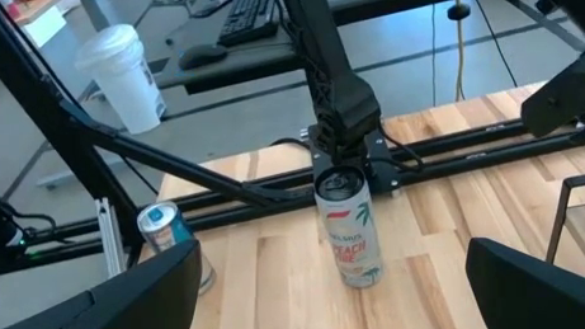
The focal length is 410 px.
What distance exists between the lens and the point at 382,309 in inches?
18.57

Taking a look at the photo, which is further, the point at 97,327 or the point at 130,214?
the point at 130,214

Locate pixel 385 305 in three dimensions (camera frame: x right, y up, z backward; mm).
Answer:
(109, -166, -475)

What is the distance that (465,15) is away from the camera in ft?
3.905

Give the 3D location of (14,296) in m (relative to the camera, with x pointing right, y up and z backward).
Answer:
(-1.267, -0.603, -1.853)

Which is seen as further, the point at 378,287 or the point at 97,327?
the point at 378,287

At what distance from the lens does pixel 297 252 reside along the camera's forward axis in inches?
22.51

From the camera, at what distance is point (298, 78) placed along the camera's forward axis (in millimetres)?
2870

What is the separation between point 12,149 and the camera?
309.4 cm

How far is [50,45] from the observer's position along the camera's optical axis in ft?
13.827

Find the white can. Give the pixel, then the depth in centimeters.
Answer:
(350, 238), 44.1 centimeters

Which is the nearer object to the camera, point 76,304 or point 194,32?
point 76,304

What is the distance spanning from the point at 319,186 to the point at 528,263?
1.153 ft

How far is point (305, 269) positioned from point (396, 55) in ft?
7.955

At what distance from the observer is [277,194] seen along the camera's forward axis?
0.635m

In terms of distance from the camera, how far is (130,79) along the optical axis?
2.582 metres

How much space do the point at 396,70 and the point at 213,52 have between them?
1.789 m

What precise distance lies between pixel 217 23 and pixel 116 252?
2.605ft
